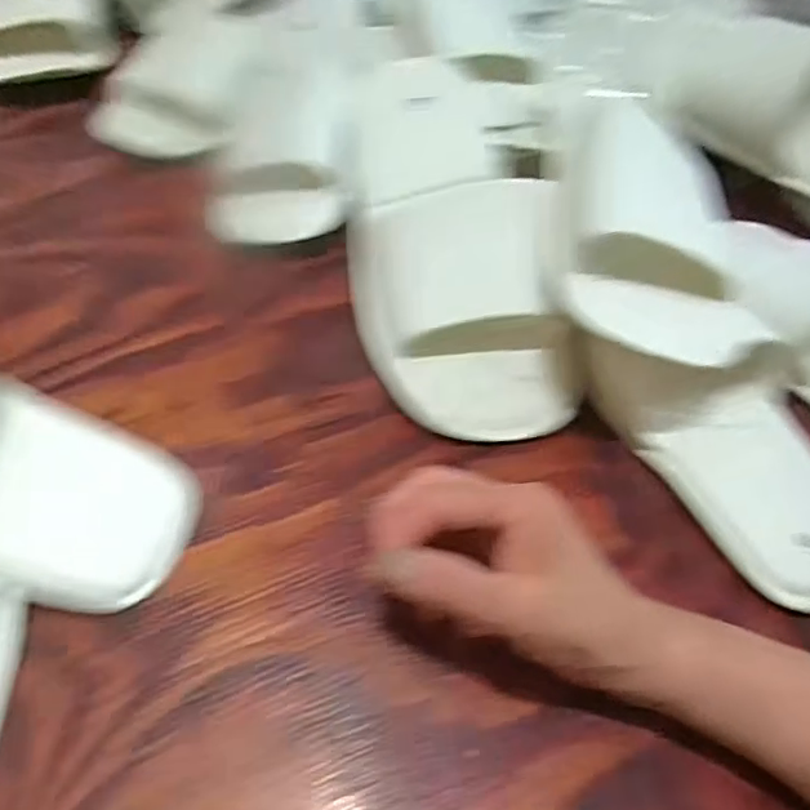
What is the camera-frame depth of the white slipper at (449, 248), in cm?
45.3
